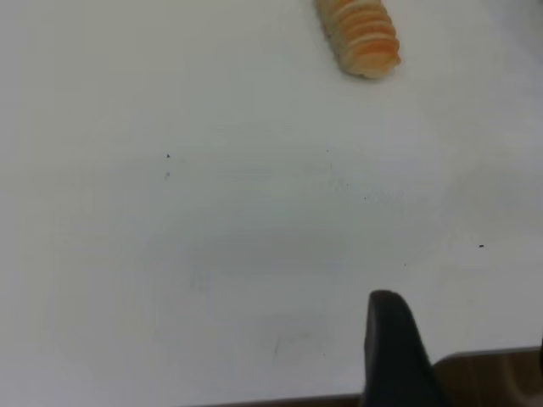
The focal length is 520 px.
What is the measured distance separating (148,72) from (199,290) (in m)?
0.251

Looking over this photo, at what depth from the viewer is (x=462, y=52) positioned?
55.7 cm

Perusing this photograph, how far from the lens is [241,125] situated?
52.2 cm

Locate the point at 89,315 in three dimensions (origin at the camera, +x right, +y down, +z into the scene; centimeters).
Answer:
(-15.8, 8.9, 44.2)

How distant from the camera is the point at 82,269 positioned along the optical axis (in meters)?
0.460

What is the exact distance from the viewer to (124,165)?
505 mm

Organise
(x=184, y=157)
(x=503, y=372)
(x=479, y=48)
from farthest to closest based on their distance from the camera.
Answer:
(x=479, y=48)
(x=184, y=157)
(x=503, y=372)

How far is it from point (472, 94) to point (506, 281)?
0.198 metres

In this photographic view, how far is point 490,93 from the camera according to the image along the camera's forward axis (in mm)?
532

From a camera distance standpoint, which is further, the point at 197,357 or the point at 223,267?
the point at 223,267

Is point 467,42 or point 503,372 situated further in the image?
point 467,42

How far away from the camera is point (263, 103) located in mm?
535

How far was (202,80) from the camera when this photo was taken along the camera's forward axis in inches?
21.63

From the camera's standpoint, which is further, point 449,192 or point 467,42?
point 467,42

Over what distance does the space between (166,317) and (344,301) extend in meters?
0.151

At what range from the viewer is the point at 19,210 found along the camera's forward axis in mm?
487

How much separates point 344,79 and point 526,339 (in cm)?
30.1

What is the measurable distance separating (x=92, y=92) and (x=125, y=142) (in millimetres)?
75

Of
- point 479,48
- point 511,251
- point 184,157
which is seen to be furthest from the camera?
point 479,48

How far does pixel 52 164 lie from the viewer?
50.8 centimetres

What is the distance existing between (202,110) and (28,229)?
0.199 meters

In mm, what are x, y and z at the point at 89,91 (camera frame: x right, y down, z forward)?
(-195, -123, 546)

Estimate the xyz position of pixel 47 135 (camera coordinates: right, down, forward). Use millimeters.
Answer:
(-229, -75, 523)
